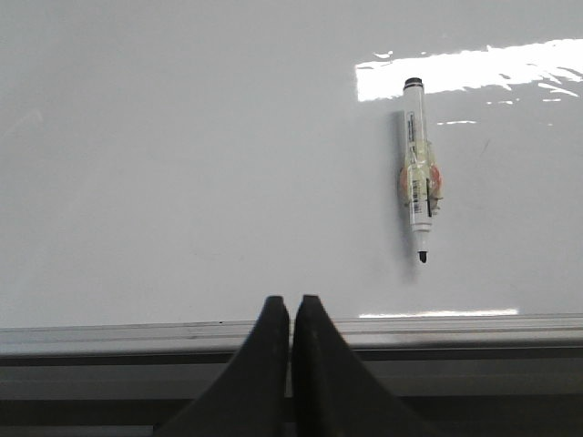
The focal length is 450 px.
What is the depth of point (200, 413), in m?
0.065
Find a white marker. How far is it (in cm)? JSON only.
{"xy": [420, 177], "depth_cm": 31.9}
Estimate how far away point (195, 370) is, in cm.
32.7
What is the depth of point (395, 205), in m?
0.338
